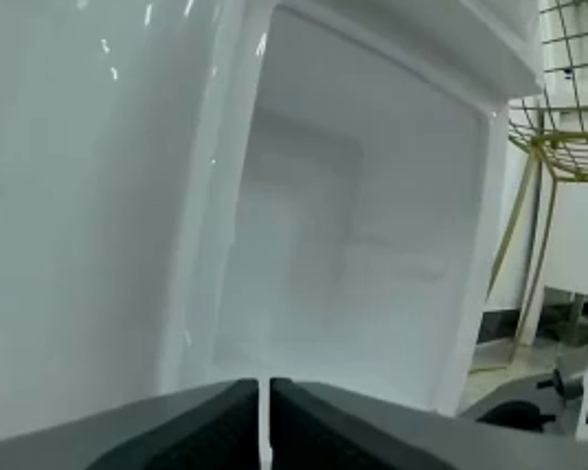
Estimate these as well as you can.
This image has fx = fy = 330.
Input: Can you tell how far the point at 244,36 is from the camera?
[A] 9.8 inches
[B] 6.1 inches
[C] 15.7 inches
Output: [B]
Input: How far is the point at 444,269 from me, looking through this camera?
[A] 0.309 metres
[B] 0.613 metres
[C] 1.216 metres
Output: [A]
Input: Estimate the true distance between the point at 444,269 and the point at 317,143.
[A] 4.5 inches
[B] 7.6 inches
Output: [B]
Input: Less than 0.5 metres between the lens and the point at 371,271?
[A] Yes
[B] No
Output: [A]
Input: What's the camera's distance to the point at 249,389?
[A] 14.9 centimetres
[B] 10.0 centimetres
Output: [B]
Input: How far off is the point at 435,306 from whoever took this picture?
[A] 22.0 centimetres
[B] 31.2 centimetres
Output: [B]
